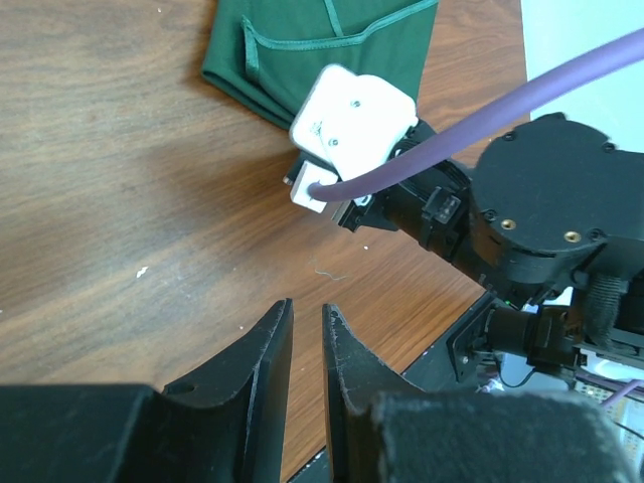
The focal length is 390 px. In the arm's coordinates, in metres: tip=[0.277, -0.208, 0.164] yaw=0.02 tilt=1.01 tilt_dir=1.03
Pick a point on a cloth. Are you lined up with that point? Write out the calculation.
Cloth: at (272, 45)
Going straight down, the gripper lands at: (165, 272)
Offset right in the picture ~ 0.077 m
Offset up in the picture ~ 0.170 m
Picture right, in the arm's axes = (cos(yaw), sin(yaw)) = (cos(0.02), sin(0.02)) = (1.000, 0.020)
Picture up, in the arm's axes = (-sin(yaw), cos(yaw)) = (-0.020, 1.000)
Move = offset right * picture right + offset up * picture up = 0.077 * (1.000, 0.020) + 0.170 * (-0.020, 1.000) = (0.074, 0.172) m
Target = tip + move = (0.277, -0.208) + (0.074, 0.172) = (0.351, -0.036) m
Length of the move = sqrt(0.074**2 + 0.172**2) = 0.187 m
Lined up (within 0.02 m)? 0.187 >= 0.02, so no
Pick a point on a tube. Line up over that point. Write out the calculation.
Tube: at (466, 130)
Going straight down, the gripper lands at: (165, 272)
Offset right in the picture ~ 0.018 m
Offset up in the picture ~ 0.060 m
Picture right, in the arm's axes = (cos(yaw), sin(yaw)) = (cos(0.02), sin(0.02)) = (1.000, 0.020)
Picture up, in the arm's axes = (-sin(yaw), cos(yaw)) = (-0.020, 1.000)
Move = offset right * picture right + offset up * picture up = 0.018 * (1.000, 0.020) + 0.060 * (-0.020, 1.000) = (0.017, 0.060) m
Target = tip + move = (0.277, -0.208) + (0.017, 0.060) = (0.294, -0.148) m
Length of the move = sqrt(0.017**2 + 0.060**2) = 0.062 m
Already lined up (within 0.02 m)? 0.062 >= 0.02, so no
